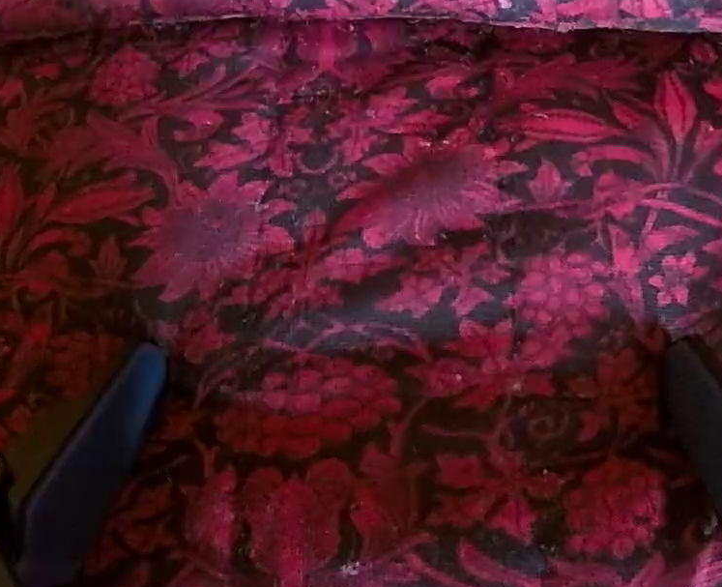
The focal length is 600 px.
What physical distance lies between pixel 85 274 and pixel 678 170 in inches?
5.22

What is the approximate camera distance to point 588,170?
0.118 meters

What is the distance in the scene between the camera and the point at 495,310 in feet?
0.365

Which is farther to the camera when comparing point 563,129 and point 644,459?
point 563,129

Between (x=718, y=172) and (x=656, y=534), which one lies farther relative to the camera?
(x=718, y=172)

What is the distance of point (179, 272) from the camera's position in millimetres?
120

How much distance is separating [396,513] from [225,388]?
3.9 centimetres

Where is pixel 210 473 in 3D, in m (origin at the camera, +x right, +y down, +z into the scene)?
(-0.027, 0.034, 0.104)

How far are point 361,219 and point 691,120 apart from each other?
0.080 metres

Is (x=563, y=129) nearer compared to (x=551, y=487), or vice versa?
(x=551, y=487)

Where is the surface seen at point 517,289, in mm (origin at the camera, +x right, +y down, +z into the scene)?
(30, 0, 112)

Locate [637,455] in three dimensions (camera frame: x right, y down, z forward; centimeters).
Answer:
(5.0, 3.2, 10.0)

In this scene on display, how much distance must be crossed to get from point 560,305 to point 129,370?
81 millimetres

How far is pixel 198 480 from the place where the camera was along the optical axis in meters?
0.103

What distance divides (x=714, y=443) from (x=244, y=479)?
3.18 inches

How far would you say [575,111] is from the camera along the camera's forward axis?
0.399 feet

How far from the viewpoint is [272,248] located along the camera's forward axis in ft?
0.393

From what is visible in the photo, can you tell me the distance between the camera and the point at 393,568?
9.3 cm

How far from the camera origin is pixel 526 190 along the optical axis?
0.118 metres

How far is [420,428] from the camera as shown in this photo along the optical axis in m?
0.105

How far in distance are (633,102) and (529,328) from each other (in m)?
0.059
